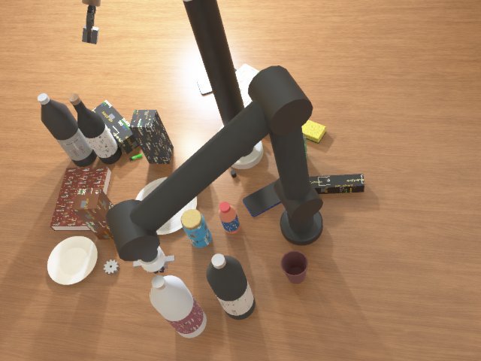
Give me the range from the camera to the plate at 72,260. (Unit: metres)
1.6 meters
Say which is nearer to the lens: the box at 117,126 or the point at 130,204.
the point at 130,204
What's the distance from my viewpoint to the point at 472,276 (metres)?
1.4 meters
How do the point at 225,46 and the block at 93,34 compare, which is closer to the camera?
the point at 225,46
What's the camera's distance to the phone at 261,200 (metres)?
1.6 meters
